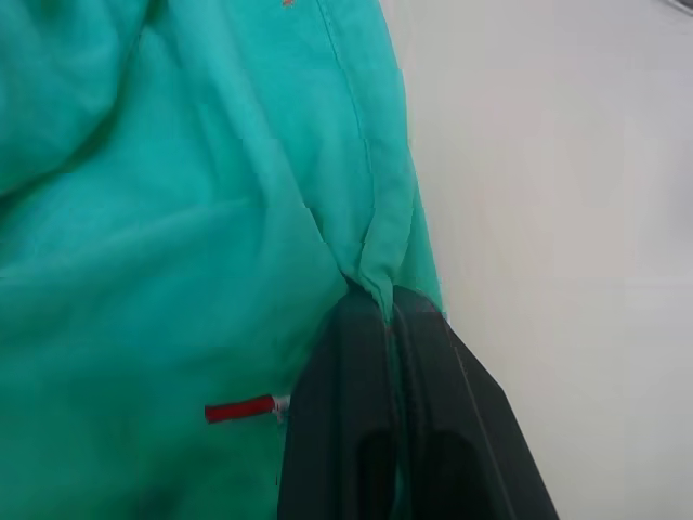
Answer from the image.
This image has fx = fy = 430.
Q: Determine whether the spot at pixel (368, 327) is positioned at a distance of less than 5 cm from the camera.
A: No.
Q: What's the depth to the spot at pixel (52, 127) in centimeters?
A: 8.9
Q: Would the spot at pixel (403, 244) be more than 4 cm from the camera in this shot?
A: Yes.
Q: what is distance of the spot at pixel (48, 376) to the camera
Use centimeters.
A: 8.0
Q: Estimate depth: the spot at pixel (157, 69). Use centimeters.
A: 9.8
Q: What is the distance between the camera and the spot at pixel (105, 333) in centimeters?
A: 8.3
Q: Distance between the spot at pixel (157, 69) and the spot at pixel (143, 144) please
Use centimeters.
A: 1.8
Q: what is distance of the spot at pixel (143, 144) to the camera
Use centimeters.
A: 9.5
